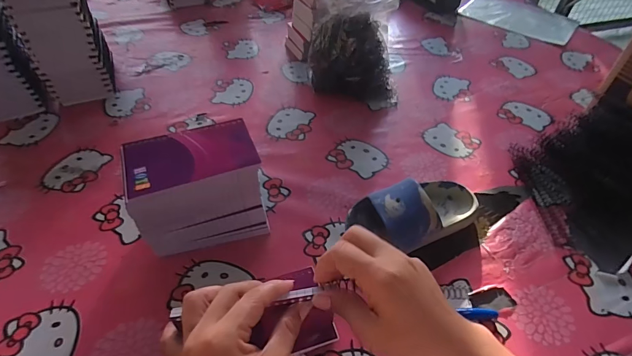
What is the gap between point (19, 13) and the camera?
0.500 m

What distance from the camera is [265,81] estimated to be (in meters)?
0.681

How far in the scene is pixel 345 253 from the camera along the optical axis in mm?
262

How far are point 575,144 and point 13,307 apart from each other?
0.730 metres

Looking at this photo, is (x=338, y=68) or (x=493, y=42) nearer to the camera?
(x=338, y=68)

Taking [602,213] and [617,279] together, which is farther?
[602,213]

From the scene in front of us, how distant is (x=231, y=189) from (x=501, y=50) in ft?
2.296

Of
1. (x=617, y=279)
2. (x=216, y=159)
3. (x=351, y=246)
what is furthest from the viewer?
(x=617, y=279)

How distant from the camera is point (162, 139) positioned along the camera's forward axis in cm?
38.7

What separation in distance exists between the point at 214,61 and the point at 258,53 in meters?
0.091

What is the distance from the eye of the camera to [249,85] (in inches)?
26.30

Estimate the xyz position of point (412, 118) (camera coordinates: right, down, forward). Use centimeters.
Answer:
(16.4, -10.1, 61.2)

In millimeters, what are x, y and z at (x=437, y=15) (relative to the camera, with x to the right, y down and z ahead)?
(299, -400, 885)

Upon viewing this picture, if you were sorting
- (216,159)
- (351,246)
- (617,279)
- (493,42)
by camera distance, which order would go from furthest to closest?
(493,42) → (617,279) → (216,159) → (351,246)

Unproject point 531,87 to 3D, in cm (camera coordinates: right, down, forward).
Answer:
(41.0, -17.2, 68.7)

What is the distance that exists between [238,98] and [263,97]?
4.4 cm

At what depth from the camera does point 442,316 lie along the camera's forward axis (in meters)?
0.249

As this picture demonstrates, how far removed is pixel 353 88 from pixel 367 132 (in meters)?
0.092

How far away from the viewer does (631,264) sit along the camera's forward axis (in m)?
0.421

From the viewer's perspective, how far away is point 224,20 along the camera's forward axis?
0.833 metres

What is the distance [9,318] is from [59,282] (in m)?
0.051

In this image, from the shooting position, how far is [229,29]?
80.7 centimetres

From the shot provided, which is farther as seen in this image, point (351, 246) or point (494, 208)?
point (494, 208)
